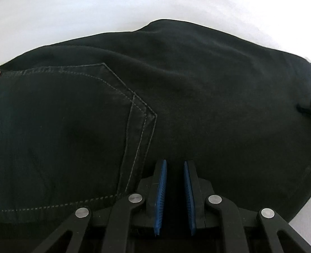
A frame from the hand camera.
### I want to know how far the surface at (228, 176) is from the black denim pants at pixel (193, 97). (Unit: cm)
6.8 cm or so.

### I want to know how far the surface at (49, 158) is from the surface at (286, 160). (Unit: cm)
19.9 cm or so.

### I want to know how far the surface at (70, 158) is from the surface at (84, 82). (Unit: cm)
6.0 cm or so.

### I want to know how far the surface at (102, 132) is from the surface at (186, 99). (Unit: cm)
6.8 cm or so.

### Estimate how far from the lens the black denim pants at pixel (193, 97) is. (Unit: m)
It's about 0.138 m away.

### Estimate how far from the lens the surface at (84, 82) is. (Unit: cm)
Somewhere near 13.1 cm.

